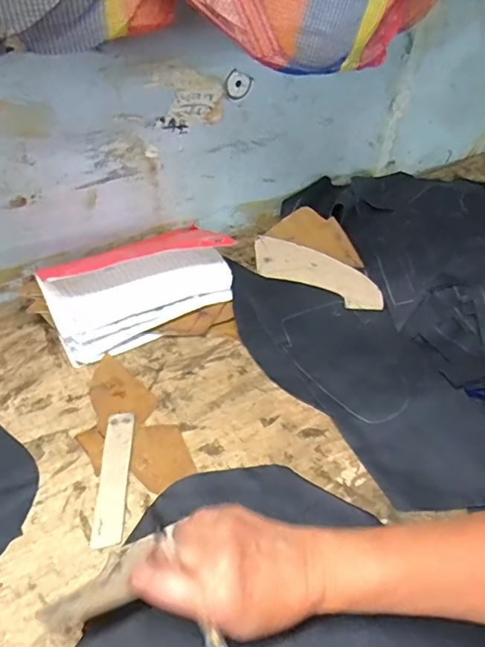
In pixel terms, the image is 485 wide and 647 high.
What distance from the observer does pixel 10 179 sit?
1.617ft

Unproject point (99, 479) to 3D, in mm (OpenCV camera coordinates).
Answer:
(-121, 132, 422)

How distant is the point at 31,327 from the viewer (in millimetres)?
543

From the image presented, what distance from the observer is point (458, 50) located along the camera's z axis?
70.3cm

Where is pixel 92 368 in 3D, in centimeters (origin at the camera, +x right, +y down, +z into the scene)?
(-15.2, 4.6, 50.4)

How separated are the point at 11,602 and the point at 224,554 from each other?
0.565 ft

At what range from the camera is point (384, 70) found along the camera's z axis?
65.5 centimetres

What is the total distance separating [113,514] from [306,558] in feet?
0.540

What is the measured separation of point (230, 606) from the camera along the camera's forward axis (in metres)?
0.289

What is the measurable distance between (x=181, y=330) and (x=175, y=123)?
229mm

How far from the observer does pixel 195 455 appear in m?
0.448

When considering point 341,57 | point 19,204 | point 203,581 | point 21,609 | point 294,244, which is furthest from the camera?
point 294,244

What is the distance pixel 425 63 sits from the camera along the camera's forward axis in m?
0.698

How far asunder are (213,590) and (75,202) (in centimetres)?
42.6

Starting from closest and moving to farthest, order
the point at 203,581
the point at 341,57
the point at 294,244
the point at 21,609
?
the point at 203,581
the point at 21,609
the point at 341,57
the point at 294,244

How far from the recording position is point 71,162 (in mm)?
518

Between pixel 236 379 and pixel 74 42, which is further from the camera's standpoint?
pixel 236 379

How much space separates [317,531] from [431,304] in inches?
12.19

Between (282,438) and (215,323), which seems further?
(215,323)

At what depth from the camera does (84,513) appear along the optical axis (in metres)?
0.402

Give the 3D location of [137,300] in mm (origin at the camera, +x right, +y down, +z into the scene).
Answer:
(-111, -24, 526)

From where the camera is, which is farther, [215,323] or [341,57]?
[215,323]

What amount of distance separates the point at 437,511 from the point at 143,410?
0.277 meters
